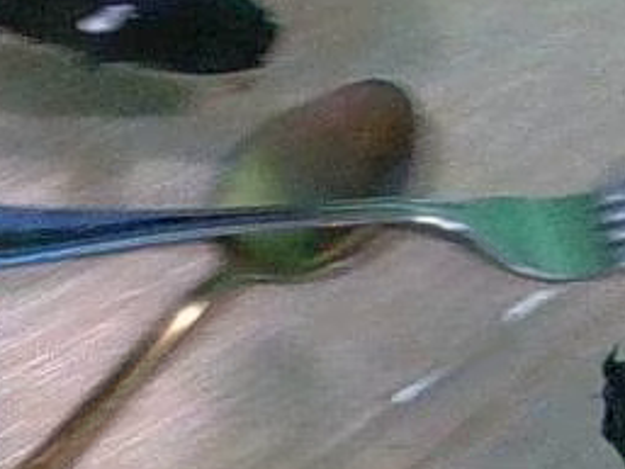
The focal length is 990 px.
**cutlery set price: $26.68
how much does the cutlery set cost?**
$26.68

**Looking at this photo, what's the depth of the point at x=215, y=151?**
Roughly 26.2 cm.

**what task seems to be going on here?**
probably picking up or sorting cutlery

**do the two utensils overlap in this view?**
yes, one is lying across the other.

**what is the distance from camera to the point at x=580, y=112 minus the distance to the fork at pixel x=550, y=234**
Approximately 3.9 cm.

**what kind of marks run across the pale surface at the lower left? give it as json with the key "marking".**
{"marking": "thin diagonal streaks"}

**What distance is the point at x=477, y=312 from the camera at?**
About 22.7 cm.

